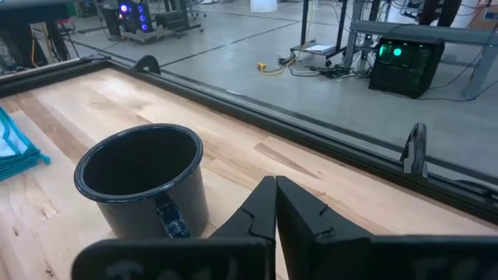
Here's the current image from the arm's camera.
camera range to the black mug seen at 137,173: 0.259 m
gap fingertips the blue cloth seen at 21,155: 0.388 m
lateral gap to the black mug seen at 137,173: 0.127 m to the left
